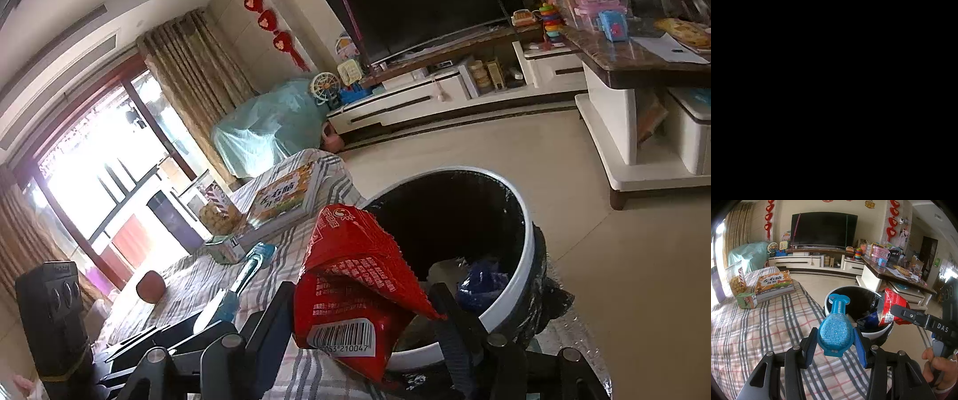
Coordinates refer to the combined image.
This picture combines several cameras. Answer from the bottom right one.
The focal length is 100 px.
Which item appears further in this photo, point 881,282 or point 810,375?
point 881,282

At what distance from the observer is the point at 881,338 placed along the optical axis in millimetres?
202

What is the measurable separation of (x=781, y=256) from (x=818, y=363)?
1.947 metres

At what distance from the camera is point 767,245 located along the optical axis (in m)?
1.271

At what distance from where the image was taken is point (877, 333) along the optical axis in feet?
0.620

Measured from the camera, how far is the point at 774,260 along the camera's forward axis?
1.430m

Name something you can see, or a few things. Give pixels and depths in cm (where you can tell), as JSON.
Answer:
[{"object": "book", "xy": [774, 284], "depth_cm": 29.8}, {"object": "plaid bed", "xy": [749, 328]}, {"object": "bin", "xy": [878, 334], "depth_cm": 19.1}, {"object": "biscuit jar", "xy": [736, 280]}, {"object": "blue pack", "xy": [835, 330], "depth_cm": 10.7}, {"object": "small green box", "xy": [747, 300]}]

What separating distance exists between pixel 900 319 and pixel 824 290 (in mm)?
1182

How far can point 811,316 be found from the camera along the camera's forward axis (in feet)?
0.723

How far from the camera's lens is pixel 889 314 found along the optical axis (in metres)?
0.139

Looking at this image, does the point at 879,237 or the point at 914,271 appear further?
the point at 879,237

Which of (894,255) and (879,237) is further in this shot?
(879,237)

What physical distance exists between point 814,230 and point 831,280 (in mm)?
991

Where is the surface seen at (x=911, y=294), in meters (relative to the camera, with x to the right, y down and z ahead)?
(0.940, -0.134, 0.903)

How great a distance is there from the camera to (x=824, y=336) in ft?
0.336

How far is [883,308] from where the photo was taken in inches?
6.01

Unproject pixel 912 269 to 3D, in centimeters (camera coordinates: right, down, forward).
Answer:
(131.1, -61.3, 113.6)

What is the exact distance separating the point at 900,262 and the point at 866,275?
62.6 cm
